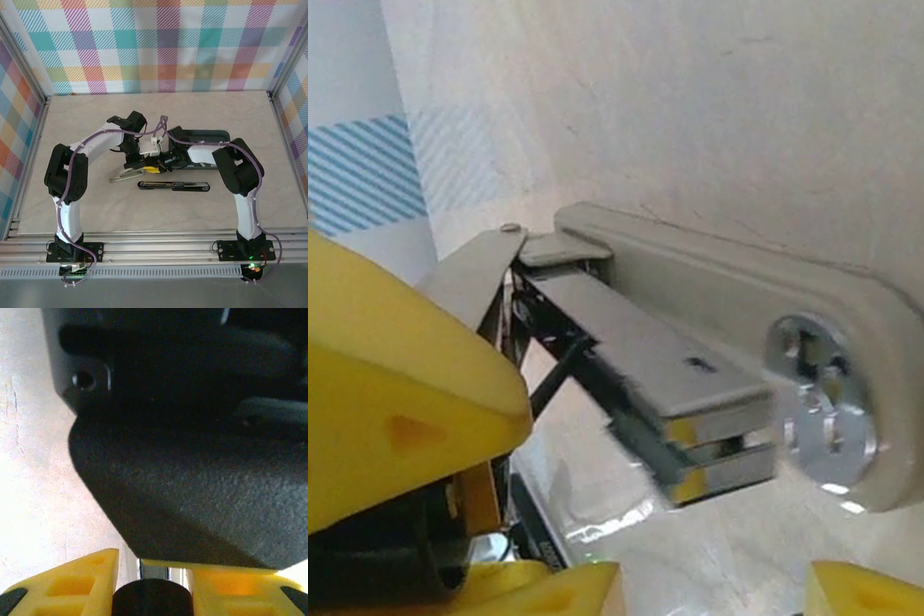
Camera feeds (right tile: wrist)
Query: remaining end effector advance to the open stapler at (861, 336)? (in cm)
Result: 2.9
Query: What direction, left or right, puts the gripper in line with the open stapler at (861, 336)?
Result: right
